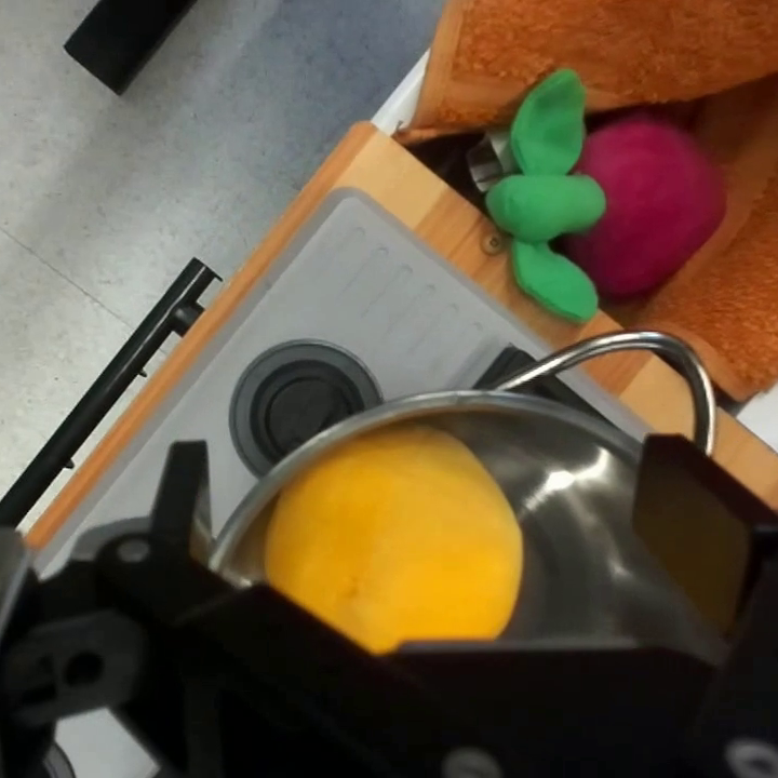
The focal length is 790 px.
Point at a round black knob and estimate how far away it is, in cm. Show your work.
Position in the image: (308, 402)
Opposite edges: (230, 434), (354, 358)
Span in pixels = sqrt((354 - 230)^2 + (434 - 358)^2) = 145 px
Physical span: about 4.6 cm
Distance from the camera = focal length * physical span / span in pixels = 790 * 4.6 / 145 = 25.1 cm
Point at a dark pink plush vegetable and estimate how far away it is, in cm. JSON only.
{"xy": [648, 205], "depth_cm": 26.8}
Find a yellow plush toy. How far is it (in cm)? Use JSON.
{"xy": [390, 532], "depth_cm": 18.2}
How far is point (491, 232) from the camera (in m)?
0.265
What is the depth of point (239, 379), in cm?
25.2
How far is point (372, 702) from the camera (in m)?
0.076
